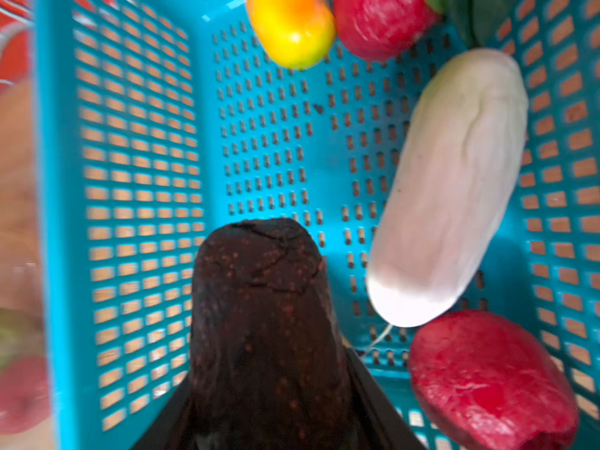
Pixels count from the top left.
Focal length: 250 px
Guess how far the surface at (103, 169) is from the lens.
(A) 0.35 metres (B) 0.22 metres (C) 0.09 metres (D) 0.14 metres
D
Guess how far the surface at (62, 401) is from the lens.
(A) 0.12 metres (B) 0.31 metres (C) 0.19 metres
A
Guess how far the surface at (570, 266) is from the lens.
(A) 0.18 metres (B) 0.12 metres (C) 0.27 metres (D) 0.08 metres
B
Guess how far the surface at (116, 268) is from the lens.
(A) 0.07 metres (B) 0.02 metres (C) 0.14 metres (D) 0.03 metres
C
Guess how far the surface at (236, 330) is from the lens.
(A) 0.10 metres (B) 0.06 metres
B
Guess how far the surface at (489, 72) is from the lens.
(A) 0.01 metres (B) 0.03 metres (C) 0.11 metres (D) 0.05 metres
C
